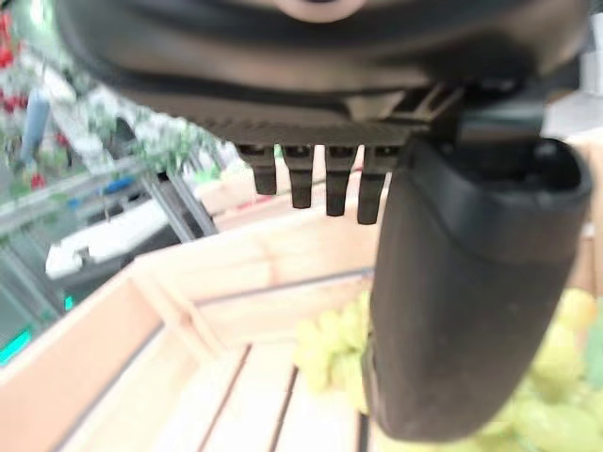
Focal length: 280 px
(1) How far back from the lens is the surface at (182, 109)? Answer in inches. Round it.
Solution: about 2 inches
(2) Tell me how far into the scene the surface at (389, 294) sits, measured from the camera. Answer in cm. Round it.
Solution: about 7 centimeters
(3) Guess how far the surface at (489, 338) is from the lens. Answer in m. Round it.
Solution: about 0.06 meters
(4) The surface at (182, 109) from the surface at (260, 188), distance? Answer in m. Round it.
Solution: about 0.07 meters
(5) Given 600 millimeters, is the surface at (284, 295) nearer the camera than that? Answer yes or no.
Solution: yes
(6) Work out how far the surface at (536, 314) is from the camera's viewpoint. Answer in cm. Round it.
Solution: about 6 centimeters
